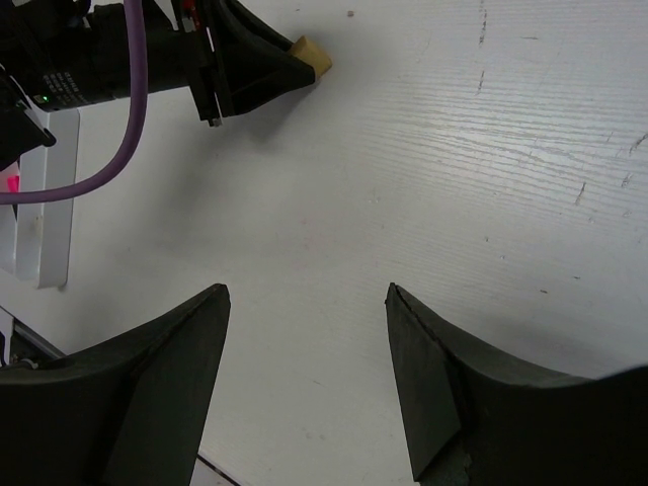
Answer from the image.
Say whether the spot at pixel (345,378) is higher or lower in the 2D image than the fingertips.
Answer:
lower
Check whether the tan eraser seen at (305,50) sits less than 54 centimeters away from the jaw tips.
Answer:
yes
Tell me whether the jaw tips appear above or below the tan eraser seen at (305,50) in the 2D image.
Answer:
below
